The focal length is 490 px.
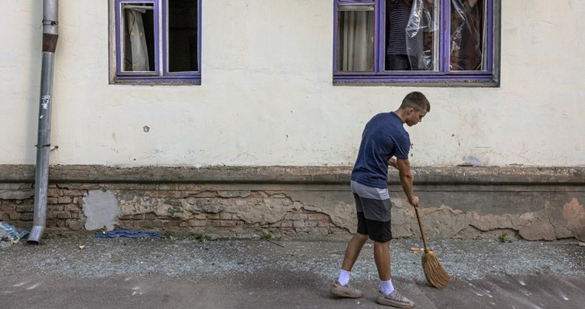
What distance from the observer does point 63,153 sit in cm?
556

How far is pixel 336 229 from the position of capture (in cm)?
559

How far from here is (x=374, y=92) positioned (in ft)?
18.0

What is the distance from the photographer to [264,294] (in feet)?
13.7

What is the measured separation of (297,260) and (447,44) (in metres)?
3.02

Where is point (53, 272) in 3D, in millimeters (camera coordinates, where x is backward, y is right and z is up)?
(-4633, -2269, -1120)

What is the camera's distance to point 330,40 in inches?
216

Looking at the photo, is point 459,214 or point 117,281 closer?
point 117,281

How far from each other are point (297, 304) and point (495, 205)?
2786mm

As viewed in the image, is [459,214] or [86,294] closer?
[86,294]

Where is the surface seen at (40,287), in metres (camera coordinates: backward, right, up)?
(-4.31, -2.22, -1.17)

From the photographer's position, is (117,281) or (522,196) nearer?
(117,281)

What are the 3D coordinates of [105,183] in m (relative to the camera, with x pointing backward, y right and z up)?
(-5.56, -2.12, -0.33)

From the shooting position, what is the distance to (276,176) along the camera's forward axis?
5.47 metres

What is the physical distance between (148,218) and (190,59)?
191 centimetres

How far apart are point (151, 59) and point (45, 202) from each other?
6.59 feet

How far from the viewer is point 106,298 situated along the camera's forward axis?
13.4 ft

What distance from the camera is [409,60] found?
18.8ft

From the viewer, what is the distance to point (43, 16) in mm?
5363

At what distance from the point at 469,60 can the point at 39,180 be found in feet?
16.6

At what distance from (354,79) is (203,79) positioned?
1.72 meters
